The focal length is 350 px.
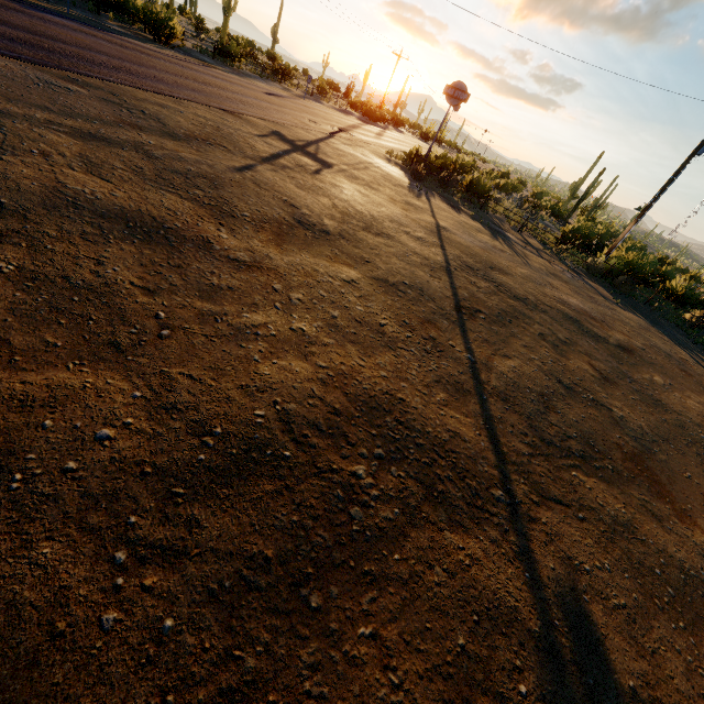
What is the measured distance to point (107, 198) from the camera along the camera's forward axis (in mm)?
4570

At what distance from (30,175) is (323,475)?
4935mm

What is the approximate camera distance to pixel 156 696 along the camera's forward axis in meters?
1.72

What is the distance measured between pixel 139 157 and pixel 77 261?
3468mm

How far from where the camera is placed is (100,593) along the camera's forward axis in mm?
1892

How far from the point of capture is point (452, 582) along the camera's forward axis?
2.75m

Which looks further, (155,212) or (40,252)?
(155,212)

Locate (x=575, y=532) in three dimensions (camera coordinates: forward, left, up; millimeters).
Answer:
(3672, -2335, -1888)

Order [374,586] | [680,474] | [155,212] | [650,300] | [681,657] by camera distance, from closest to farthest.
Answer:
[374,586] → [681,657] → [155,212] → [680,474] → [650,300]

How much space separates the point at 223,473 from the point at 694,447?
851 cm

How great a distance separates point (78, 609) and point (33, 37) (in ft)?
43.2

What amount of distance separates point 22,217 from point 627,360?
39.6 ft

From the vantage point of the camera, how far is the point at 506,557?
3117 millimetres

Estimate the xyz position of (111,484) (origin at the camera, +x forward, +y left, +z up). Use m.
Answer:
(2.27, 1.55, -0.85)

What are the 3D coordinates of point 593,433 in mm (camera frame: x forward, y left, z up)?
(5477, -3757, -1275)

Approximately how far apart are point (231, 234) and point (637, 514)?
6.73 metres

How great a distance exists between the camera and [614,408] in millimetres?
6414

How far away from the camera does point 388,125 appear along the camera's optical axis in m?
52.6

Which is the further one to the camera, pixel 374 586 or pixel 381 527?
pixel 381 527

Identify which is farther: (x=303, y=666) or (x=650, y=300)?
(x=650, y=300)

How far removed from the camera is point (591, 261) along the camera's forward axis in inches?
725

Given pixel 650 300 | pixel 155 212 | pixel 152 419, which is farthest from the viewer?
pixel 650 300

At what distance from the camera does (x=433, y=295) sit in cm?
704
